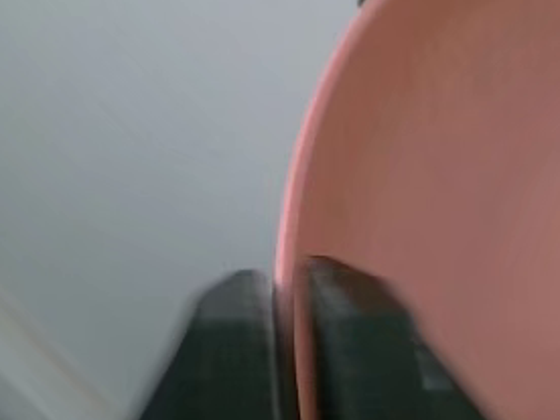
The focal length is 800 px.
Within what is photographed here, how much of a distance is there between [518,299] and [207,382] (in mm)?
78

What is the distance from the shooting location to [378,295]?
0.082 m

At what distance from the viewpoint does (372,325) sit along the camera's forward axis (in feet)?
0.252

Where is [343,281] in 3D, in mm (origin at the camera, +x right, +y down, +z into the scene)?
(7, 8, 85)

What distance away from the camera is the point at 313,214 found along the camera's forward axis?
10.6 cm

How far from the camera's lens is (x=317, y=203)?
0.356 feet

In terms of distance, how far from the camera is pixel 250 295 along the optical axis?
8.4 centimetres

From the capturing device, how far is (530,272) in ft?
0.456

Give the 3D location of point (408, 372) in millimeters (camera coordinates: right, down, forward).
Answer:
(11, 14, 72)

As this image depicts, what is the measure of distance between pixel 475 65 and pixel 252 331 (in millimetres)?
80

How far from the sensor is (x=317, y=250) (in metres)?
0.108

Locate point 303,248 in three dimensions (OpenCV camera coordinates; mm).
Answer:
(3, 5, 99)

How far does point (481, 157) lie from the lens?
140 millimetres

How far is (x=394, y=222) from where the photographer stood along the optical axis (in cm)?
12.4
